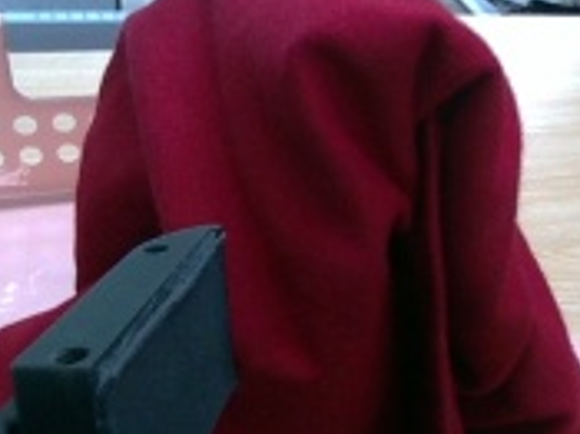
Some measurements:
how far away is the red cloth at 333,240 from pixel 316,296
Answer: 9mm.
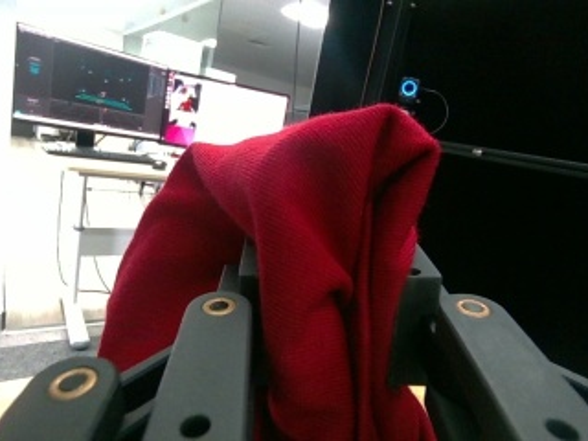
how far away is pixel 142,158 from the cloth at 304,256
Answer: 1857mm.
